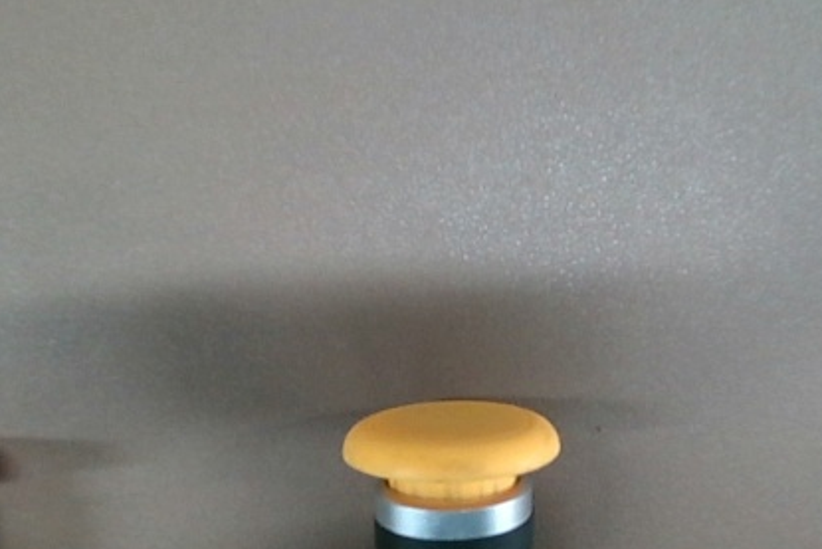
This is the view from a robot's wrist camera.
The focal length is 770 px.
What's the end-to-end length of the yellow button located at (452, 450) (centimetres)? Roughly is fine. about 4 centimetres
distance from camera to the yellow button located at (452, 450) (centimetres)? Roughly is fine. about 14 centimetres
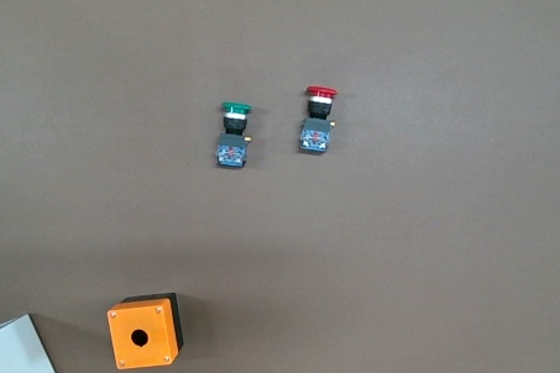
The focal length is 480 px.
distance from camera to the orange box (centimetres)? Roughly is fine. about 60 centimetres
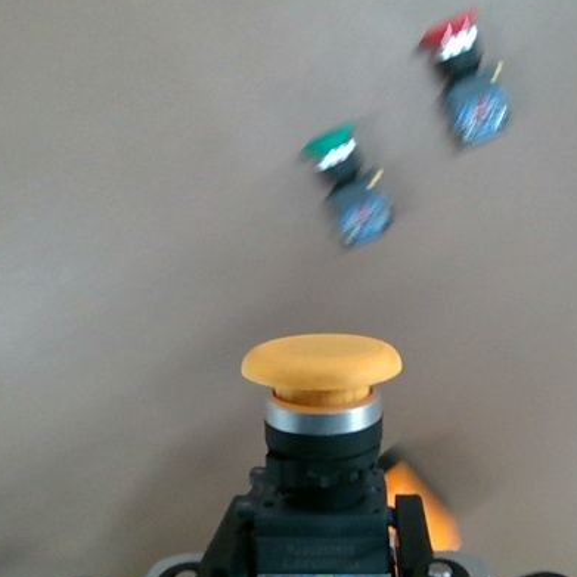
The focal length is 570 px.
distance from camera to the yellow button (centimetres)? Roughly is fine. about 14 centimetres
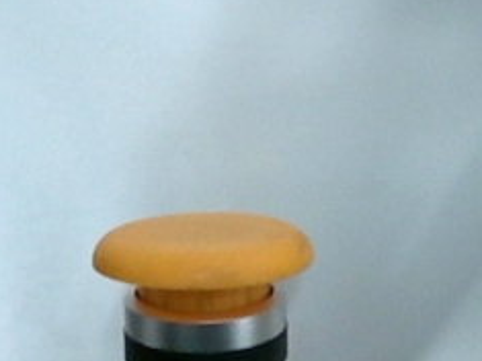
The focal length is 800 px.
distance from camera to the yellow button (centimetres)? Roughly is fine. about 14 centimetres
